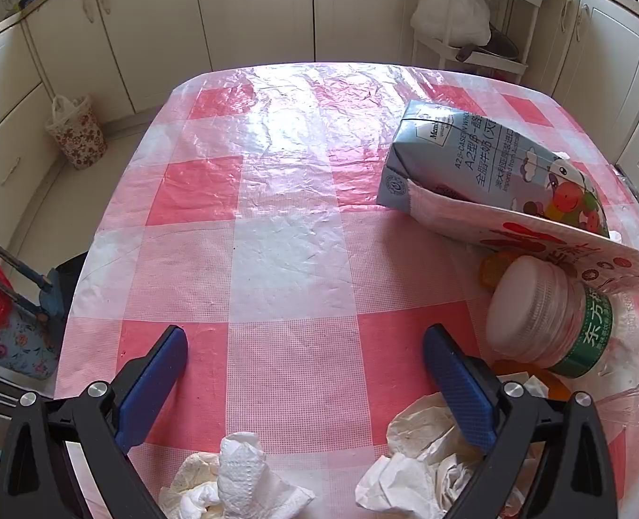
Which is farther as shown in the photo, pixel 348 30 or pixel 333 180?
pixel 348 30

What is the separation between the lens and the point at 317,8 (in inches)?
26.59

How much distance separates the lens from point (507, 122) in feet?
0.722

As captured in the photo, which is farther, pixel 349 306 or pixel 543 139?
pixel 543 139

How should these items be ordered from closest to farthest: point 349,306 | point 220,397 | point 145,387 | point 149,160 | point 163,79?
point 145,387, point 220,397, point 349,306, point 149,160, point 163,79

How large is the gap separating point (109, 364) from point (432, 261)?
16.6 cm

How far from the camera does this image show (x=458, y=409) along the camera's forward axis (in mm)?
80

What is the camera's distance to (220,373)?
108mm

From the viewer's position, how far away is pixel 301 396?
10.5 cm

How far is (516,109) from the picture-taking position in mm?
236

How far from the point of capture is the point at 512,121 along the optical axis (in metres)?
0.222

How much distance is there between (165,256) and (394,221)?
123 mm

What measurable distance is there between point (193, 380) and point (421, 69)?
1.164ft

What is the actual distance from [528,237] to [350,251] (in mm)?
84

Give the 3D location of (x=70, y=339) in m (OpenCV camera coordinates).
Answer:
(-0.129, 0.044, 0.106)

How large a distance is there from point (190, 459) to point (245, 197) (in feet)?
0.444

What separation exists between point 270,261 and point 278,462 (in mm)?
90

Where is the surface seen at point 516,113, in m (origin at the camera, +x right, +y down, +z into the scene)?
(0.217, -0.155, 0.232)

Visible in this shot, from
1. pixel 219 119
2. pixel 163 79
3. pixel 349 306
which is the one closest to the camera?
pixel 349 306

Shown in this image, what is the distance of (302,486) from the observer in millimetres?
85

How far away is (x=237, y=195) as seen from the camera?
15.9cm

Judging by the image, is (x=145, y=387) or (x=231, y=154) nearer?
(x=145, y=387)

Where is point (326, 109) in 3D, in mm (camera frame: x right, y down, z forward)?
(6, -120, 211)
